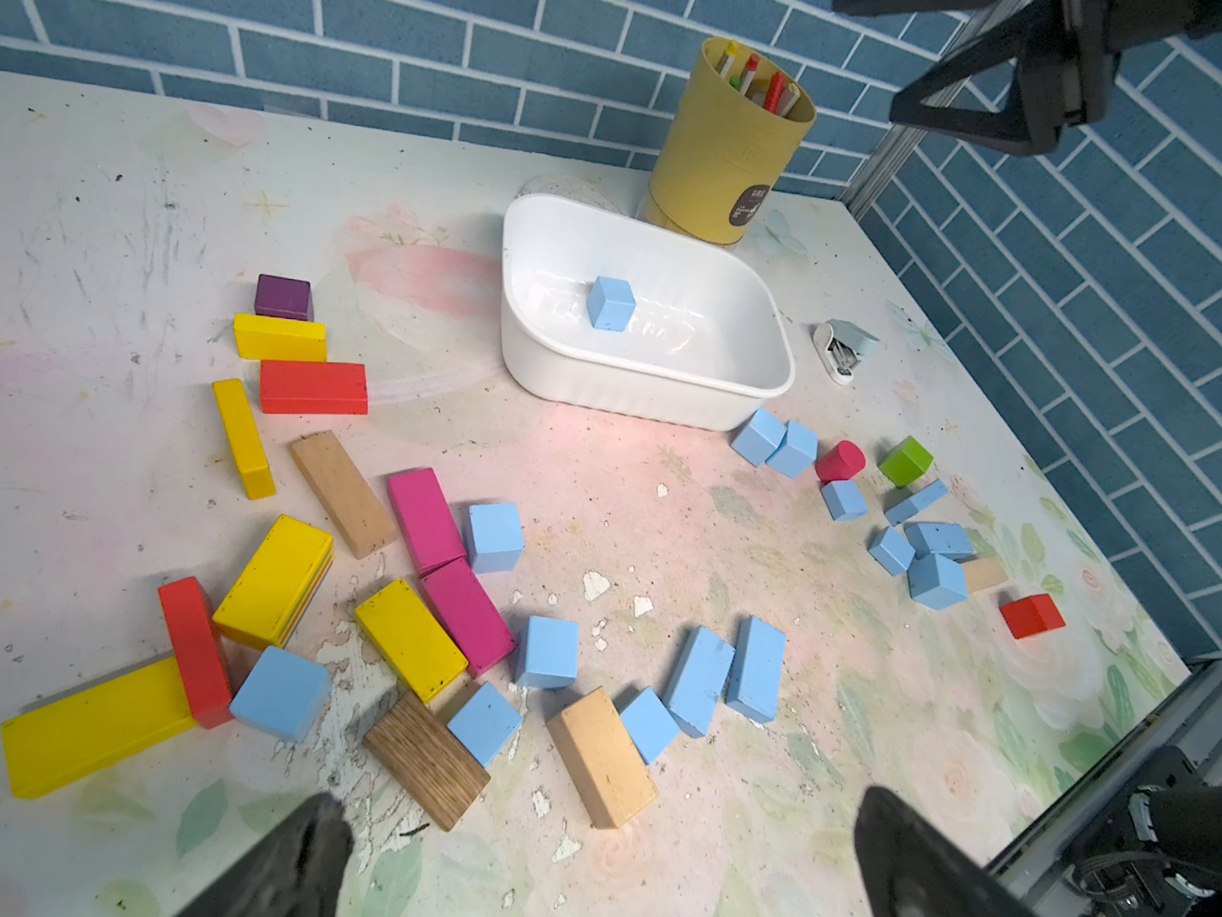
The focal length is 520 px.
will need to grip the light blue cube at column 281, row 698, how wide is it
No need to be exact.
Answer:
roughly 34mm
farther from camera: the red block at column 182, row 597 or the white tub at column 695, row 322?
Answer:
It would be the white tub.
